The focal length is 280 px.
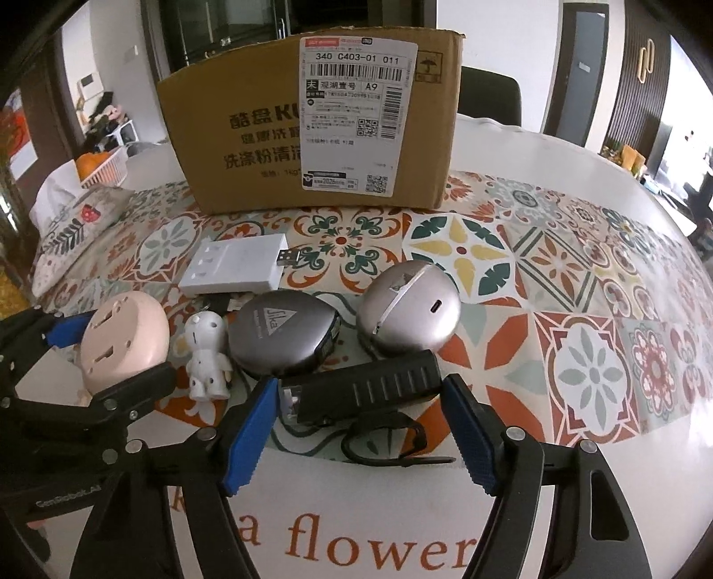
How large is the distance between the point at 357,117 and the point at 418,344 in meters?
0.15

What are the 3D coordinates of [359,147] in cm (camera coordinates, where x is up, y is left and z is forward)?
(11.7, 0.0, 17.7)

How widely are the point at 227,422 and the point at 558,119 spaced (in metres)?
3.97

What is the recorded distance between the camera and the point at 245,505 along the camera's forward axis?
10.2 centimetres

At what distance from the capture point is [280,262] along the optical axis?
0.567 feet

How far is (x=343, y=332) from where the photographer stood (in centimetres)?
15.9

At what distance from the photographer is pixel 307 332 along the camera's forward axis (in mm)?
130

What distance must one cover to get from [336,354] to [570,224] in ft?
0.89

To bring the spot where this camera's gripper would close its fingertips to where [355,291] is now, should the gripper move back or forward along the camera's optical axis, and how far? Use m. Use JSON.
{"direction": "forward", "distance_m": 0.047}

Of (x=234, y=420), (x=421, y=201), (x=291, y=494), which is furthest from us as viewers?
(x=421, y=201)

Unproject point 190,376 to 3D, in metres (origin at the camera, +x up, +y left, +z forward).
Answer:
(-0.039, 0.095, 0.129)

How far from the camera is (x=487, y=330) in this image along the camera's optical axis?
0.15m

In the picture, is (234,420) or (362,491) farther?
(362,491)

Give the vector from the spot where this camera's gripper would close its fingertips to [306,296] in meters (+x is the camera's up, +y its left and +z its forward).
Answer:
(0.042, 0.030, 0.015)

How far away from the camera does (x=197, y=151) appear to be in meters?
0.17

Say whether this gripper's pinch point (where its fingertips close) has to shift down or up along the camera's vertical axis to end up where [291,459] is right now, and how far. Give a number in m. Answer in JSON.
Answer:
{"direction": "down", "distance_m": 0.039}

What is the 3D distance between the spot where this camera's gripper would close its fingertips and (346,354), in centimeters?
2.5

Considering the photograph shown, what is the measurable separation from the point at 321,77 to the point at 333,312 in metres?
0.15

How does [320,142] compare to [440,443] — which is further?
[320,142]

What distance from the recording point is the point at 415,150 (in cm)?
17.6

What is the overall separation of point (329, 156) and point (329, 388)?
0.17m

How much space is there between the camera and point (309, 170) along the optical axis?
196 mm

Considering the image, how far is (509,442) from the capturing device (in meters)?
0.07

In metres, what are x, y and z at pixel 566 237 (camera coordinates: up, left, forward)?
(0.068, -0.202, 0.208)

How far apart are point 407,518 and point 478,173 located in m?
0.33

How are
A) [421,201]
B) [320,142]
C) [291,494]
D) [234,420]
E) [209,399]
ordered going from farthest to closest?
1. [421,201]
2. [320,142]
3. [209,399]
4. [291,494]
5. [234,420]
